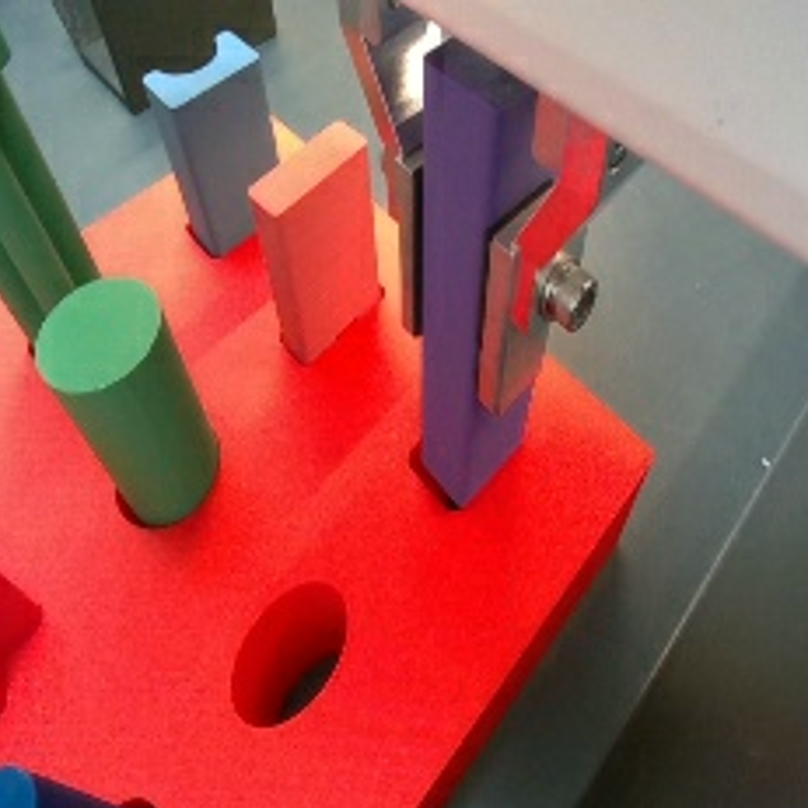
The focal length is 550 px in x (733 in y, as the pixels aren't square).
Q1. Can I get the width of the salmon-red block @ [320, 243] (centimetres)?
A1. roughly 4.0 centimetres

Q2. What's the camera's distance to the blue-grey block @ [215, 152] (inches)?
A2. roughly 8.3 inches

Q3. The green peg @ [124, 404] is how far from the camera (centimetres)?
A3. roughly 14.3 centimetres

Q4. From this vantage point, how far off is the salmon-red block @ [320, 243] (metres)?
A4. roughly 0.182 metres

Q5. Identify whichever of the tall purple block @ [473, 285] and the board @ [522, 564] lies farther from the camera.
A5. the board

